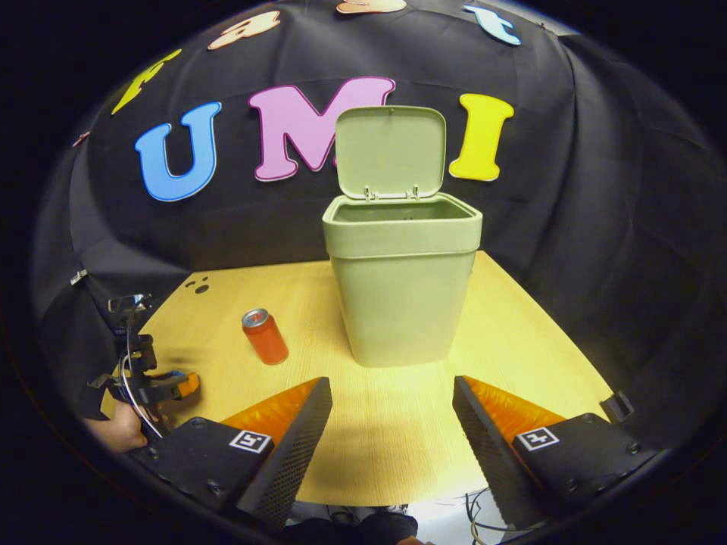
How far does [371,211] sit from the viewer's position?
42.7 centimetres

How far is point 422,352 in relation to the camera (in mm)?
381

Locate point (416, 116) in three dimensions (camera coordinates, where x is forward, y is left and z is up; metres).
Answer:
(0.331, -0.082, 0.305)

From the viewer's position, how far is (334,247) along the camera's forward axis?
0.920ft

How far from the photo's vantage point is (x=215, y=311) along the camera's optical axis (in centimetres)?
59.7

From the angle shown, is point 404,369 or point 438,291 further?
point 404,369

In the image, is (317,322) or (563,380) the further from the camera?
(317,322)

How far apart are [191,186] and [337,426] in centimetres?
73.7

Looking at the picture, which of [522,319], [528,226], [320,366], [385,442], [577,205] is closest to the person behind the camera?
[385,442]

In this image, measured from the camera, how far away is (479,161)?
0.538 m

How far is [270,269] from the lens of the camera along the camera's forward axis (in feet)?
2.581

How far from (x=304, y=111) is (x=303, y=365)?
622 millimetres

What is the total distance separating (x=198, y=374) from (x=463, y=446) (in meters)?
0.518

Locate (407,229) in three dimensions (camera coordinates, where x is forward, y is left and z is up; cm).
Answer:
(25.5, -4.7, 5.2)

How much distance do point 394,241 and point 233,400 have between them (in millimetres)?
414

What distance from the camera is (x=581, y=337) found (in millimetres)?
567

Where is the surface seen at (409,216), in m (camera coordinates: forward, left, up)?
(0.435, -0.082, 0.117)

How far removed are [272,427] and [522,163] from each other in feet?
2.593

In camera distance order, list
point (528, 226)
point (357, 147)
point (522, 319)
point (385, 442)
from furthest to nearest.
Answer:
point (528, 226) > point (522, 319) > point (357, 147) > point (385, 442)

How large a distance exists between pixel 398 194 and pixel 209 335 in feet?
1.851

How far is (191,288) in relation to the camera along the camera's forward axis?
2.386ft

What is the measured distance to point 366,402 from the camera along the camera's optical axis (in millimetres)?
341

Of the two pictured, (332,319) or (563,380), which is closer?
(563,380)
